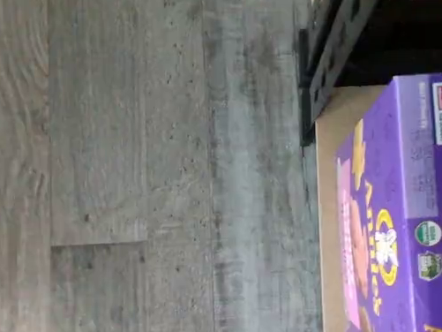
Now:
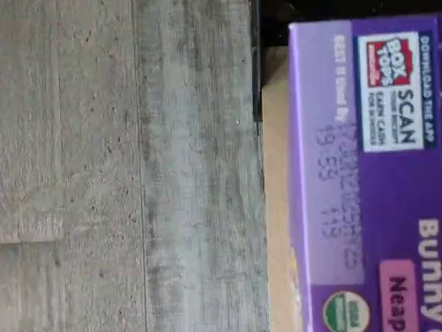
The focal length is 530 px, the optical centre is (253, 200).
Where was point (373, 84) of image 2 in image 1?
[441, 108]
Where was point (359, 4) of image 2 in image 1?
[395, 58]
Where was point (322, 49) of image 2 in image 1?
[412, 90]
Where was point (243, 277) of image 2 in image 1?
[292, 271]
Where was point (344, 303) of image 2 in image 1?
[427, 227]
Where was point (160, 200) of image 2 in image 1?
[225, 209]
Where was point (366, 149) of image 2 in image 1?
[438, 143]
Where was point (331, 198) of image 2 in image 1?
[418, 170]
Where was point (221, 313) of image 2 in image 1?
[275, 301]
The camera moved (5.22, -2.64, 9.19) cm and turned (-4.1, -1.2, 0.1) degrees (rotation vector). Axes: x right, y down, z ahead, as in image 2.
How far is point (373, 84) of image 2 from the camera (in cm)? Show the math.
In image 1: (441, 108)
Lens distortion: small
Without the rotation = (441, 108) rotated by (4.1, 1.2, -0.1) degrees = (456, 67)
Disparity in x = 456 - 373 = 83 px
Pixels from centre = 456 - 253 = 203 px
Depth = (focal length * move right - pixels from centre * move ahead) / disparity = (530 * 5.22 - 203 * 9.19) / 83 = (2766.6 - 1865.57) / 83 = 901.03 / 83 = 10.9 cm
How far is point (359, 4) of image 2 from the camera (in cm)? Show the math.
In image 1: (395, 58)
Lens distortion: small
Without the rotation = (395, 58) rotated by (4.1, 1.2, -0.1) degrees = (410, 15)
Disparity in x = 410 - 359 = 51 px
Pixels from centre = 410 - 253 = 157 px
Depth = (focal length * move right - pixels from centre * move ahead) / disparity = (530 * 5.22 - 157 * 9.19) / 51 = (2766.6 - 1442.83) / 51 = 1323.77 / 51 = 26.0 cm
